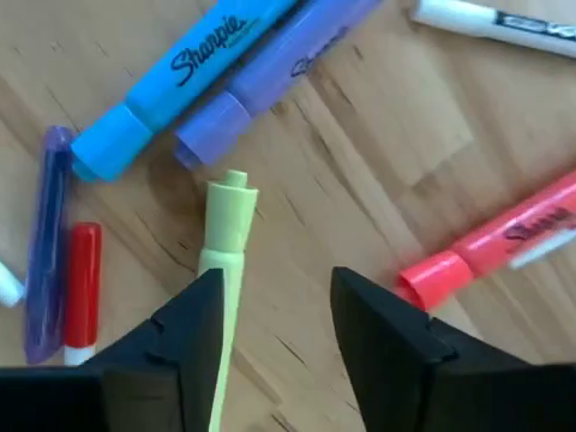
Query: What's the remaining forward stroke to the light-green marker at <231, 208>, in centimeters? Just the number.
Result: 3.3
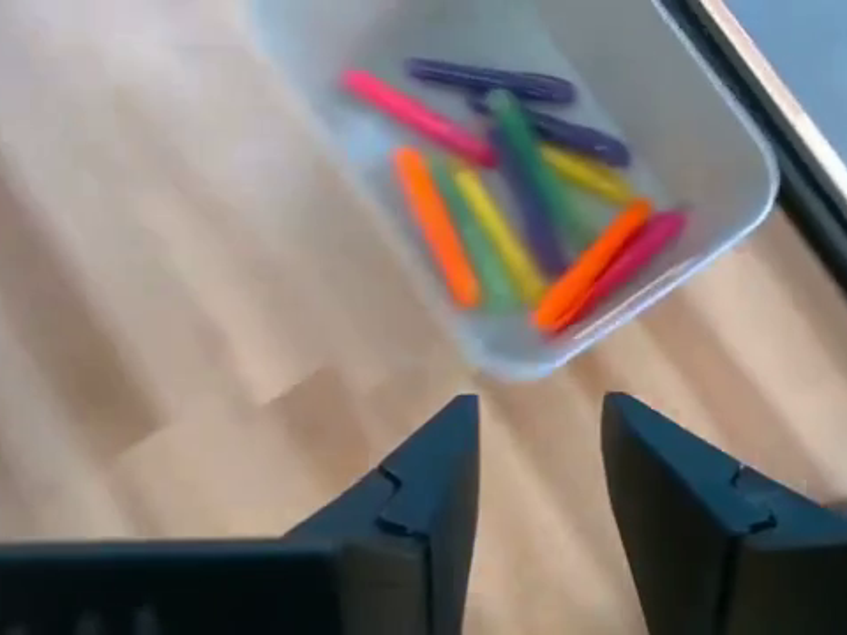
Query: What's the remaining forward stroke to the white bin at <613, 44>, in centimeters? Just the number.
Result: 18.6
